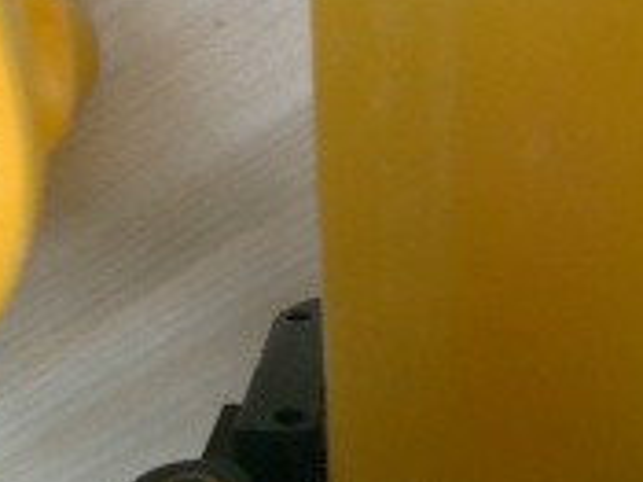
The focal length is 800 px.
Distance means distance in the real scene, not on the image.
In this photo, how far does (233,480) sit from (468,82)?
0.045m

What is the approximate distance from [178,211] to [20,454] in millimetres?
66

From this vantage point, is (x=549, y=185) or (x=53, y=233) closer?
(x=549, y=185)

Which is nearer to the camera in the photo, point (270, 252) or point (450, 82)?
point (450, 82)

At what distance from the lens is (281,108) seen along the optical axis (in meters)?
0.156

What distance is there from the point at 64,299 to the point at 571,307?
0.131 metres

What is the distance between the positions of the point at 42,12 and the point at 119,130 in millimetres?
40

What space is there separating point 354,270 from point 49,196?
0.382 feet

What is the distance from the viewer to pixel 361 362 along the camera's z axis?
0.060 meters

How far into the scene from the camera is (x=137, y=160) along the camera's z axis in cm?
15.8

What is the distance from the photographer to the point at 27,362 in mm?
170

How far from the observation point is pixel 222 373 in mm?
172

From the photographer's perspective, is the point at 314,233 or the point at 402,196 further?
the point at 314,233

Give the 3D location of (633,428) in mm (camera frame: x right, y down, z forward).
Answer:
(24, 15, 59)

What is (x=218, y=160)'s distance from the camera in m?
0.158

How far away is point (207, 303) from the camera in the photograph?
167mm

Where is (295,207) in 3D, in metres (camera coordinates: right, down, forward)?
(-0.005, -0.006, 0.161)

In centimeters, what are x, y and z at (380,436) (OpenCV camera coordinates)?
(0.5, 1.5, 6.1)

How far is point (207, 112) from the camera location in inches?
6.13

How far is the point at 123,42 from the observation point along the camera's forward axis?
0.499ft

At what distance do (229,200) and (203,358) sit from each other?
0.035 m
